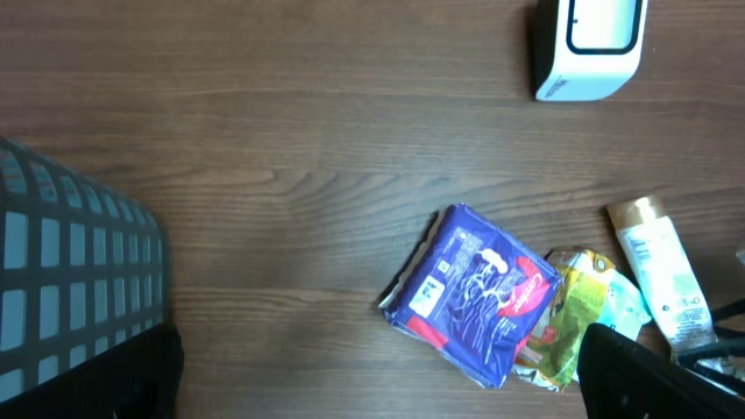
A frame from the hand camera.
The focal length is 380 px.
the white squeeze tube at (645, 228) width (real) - 5 cm
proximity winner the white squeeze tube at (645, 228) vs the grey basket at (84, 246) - The grey basket
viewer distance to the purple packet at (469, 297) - 34 cm
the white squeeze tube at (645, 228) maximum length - 15 cm
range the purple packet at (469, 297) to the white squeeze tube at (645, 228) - 20 cm
